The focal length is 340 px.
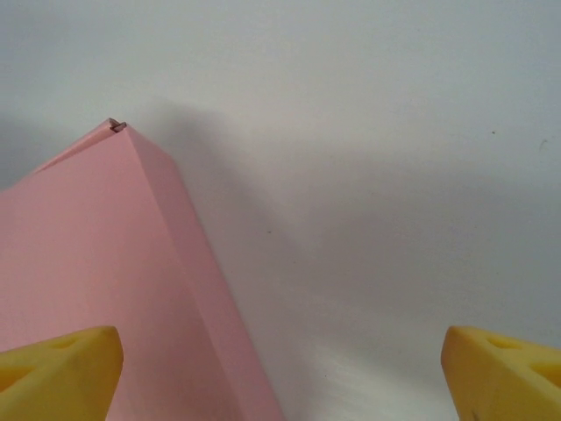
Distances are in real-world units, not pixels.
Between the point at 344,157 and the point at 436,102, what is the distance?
4.5 centimetres

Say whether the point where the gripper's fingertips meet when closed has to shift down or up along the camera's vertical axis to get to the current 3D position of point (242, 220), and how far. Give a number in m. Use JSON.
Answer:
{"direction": "up", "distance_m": 0.031}

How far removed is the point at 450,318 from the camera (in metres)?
0.129

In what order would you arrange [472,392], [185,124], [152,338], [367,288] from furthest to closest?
[185,124] → [367,288] → [152,338] → [472,392]

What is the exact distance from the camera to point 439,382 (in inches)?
4.95

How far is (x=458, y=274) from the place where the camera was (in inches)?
5.17

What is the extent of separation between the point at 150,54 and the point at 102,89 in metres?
0.033

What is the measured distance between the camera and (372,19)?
0.161 meters

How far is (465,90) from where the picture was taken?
0.473ft

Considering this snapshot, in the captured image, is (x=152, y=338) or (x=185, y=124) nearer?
(x=152, y=338)

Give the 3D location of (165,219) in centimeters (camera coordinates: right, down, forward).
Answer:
(-4.2, 0.4, 12.4)

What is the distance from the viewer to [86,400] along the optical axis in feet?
0.256

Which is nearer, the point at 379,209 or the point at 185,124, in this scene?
the point at 379,209

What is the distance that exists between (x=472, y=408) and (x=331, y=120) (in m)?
0.117

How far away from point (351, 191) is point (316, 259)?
32mm

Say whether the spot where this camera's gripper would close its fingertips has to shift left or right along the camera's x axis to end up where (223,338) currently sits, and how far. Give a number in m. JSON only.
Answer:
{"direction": "left", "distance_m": 0.021}

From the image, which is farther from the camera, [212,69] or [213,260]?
[212,69]

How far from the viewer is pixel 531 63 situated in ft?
0.460

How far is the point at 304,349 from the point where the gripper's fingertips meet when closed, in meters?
0.051

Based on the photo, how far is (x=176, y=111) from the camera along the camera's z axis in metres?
0.176

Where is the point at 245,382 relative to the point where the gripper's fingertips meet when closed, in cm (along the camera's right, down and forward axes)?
(-1.4, 2.5, 2.7)

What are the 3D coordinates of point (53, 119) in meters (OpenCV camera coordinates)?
(-0.131, -0.052, 0.194)

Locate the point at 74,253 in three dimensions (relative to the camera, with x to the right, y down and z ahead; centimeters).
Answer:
(-7.7, 1.6, 12.7)

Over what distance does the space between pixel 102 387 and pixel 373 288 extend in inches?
3.87

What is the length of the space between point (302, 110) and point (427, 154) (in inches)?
2.31

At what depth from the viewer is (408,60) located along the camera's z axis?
15.3 cm

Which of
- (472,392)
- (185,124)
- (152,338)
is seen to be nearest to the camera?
(472,392)
